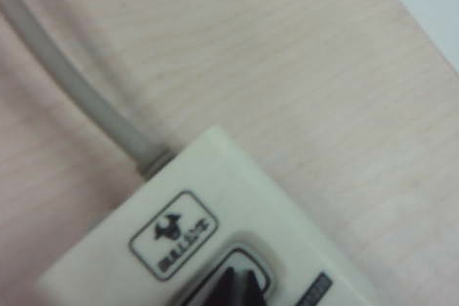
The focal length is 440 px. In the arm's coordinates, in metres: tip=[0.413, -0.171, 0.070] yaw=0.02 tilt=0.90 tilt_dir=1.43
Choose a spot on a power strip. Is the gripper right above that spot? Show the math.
Power strip: at (212, 214)
Spot straight below the gripper: (237, 280)
Error right in the picture ≈ -0.007 m
Error up in the picture ≈ 0.014 m
Picture right, in the arm's axes = (cos(yaw), sin(yaw)) = (cos(0.02), sin(0.02)) = (1.000, 0.020)
Picture up, in the arm's axes = (-sin(yaw), cos(yaw)) = (-0.020, 1.000)
Move = error right × picture right + error up × picture up = -0.007 × (1.000, 0.020) + 0.014 × (-0.020, 1.000) = (-0.007, 0.014) m
Goal = tip + move = (0.413, -0.171) + (-0.007, 0.014) = (0.406, -0.157) m
Length of the move = √((-0.007)² + 0.014²) = 0.016 m
Lined up (within 0.02 m)? 0.016 < 0.02, so yes
